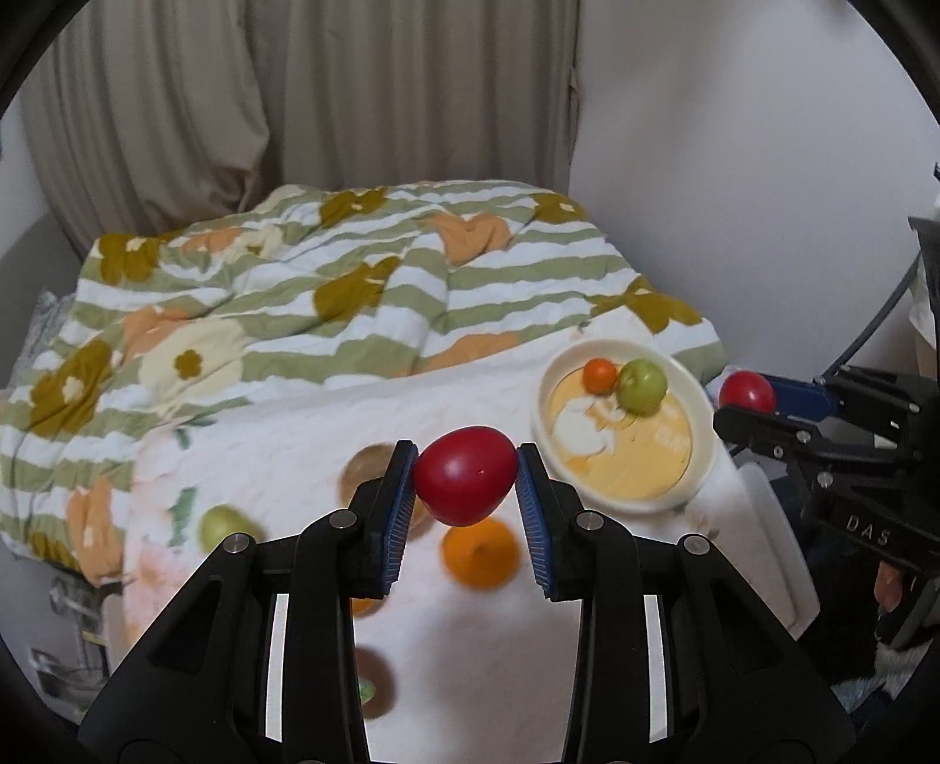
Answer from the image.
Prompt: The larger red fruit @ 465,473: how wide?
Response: 3.2 cm

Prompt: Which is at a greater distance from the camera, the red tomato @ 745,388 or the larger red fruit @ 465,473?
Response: the red tomato

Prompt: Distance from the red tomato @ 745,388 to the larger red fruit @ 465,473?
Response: 13.5 cm

